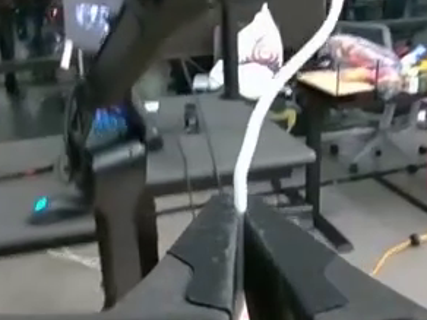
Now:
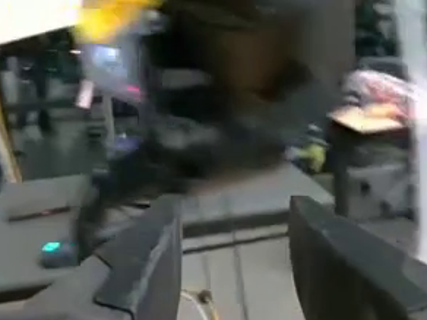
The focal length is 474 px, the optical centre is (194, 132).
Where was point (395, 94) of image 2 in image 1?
[367, 58]
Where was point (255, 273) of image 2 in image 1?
hidden
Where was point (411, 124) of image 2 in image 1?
[381, 88]
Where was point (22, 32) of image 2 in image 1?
out of view
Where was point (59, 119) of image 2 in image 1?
[26, 82]
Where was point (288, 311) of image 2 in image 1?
hidden
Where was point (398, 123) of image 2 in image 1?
[369, 87]
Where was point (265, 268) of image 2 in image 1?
hidden
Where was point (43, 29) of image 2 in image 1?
out of view
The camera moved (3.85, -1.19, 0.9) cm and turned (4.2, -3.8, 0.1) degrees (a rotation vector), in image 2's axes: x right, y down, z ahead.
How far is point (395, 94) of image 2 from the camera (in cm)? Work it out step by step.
Match in image 1: (367, 58)
Lens distortion: small
With the camera's turn undone = (367, 58) rotated by (-4.2, 3.8, -0.1) degrees = (402, 91)
Shift in x = 402 - 395 = 7 px, too small to triangulate
Depth by eye ≈ 236.8 cm
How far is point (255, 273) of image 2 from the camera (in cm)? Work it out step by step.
Match in image 1: hidden, so can't triangulate
Depth by eye ≈ 260.3 cm
